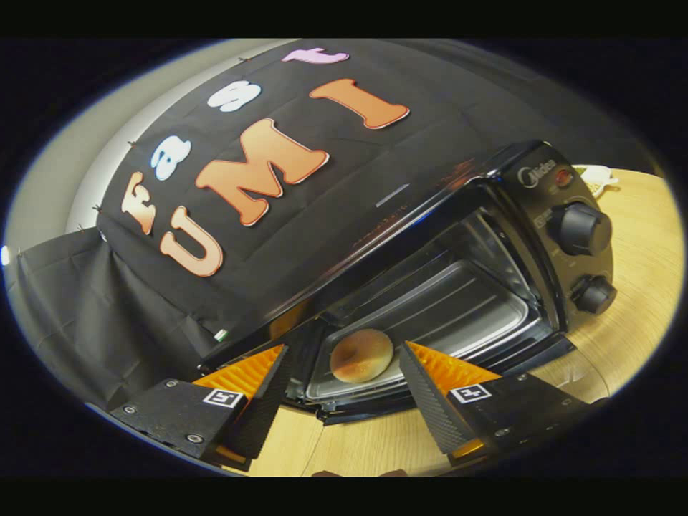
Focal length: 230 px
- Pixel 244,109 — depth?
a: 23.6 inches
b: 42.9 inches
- a
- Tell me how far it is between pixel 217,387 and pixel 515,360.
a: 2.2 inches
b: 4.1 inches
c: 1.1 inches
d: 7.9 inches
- d
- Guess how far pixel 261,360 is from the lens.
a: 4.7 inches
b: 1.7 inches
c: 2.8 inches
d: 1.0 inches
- a
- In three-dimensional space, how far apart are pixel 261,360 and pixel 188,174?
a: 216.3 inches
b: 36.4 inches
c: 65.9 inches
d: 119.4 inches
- b
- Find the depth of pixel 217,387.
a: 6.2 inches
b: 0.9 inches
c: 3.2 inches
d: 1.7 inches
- c
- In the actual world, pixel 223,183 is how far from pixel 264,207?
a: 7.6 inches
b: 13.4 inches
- a
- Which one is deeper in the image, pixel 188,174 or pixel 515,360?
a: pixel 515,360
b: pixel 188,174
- b
